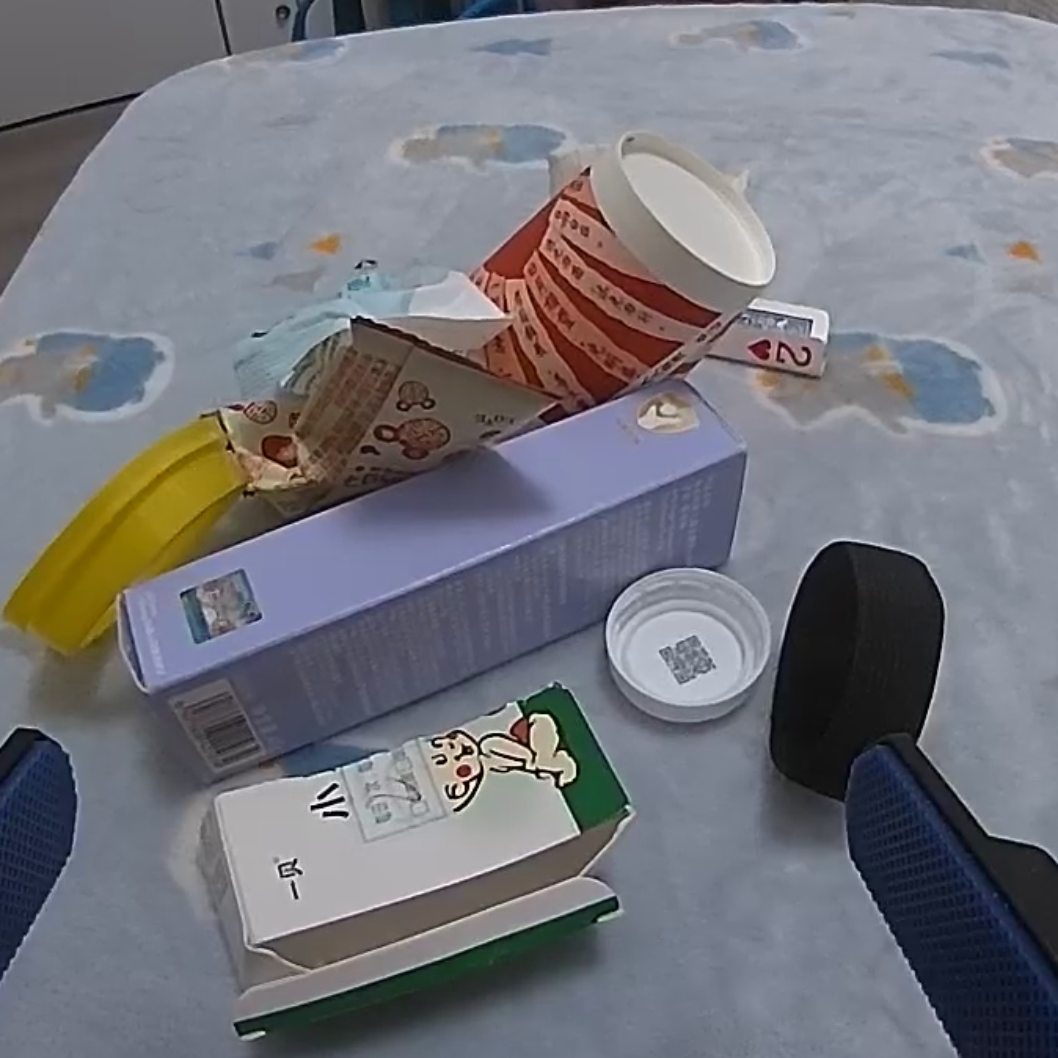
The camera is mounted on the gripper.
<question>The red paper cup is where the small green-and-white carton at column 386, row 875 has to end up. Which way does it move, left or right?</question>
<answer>right</answer>
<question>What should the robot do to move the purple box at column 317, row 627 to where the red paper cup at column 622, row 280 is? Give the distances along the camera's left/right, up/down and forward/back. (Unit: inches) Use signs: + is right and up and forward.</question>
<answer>2.7, 3.1, 0.9</answer>
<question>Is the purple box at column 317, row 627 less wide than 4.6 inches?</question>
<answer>Yes</answer>
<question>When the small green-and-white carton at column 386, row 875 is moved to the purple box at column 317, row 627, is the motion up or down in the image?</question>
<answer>up</answer>
